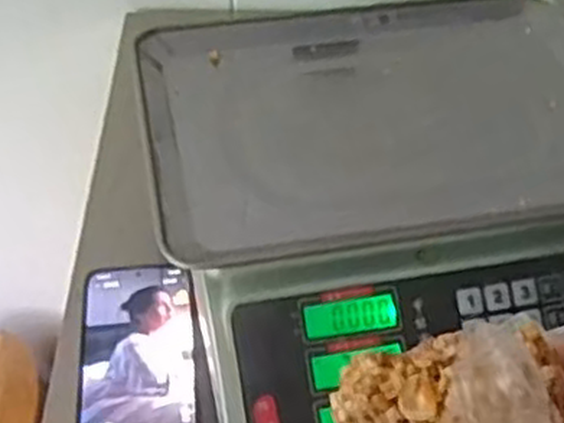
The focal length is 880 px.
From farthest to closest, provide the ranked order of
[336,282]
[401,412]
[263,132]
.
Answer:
[263,132] > [336,282] > [401,412]

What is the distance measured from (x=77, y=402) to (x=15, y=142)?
53.8cm

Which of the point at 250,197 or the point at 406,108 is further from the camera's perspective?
the point at 406,108

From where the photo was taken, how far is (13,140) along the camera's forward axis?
3.388 ft

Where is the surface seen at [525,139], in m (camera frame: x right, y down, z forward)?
(0.164, -0.049, 0.597)

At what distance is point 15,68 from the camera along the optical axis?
973mm

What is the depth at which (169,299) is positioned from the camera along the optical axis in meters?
0.63

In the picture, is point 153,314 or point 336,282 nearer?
point 336,282

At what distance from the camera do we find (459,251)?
54.9cm

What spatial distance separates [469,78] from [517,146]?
0.238ft

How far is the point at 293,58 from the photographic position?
662mm

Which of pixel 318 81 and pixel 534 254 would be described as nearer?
pixel 534 254

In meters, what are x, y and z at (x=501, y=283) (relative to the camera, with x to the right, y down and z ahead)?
(0.136, 0.045, 0.550)

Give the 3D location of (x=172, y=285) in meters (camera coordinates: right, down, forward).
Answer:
(-0.080, 0.054, 0.639)

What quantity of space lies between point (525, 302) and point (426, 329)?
0.219 ft

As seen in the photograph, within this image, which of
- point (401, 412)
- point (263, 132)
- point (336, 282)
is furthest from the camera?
point (263, 132)

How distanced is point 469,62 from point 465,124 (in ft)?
0.23

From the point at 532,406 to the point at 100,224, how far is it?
1.655ft

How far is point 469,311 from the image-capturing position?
54.4 centimetres

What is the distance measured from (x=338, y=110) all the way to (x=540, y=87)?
14.3 cm

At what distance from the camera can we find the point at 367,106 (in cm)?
62.1

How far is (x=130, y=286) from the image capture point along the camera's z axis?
63.7cm

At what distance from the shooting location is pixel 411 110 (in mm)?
618
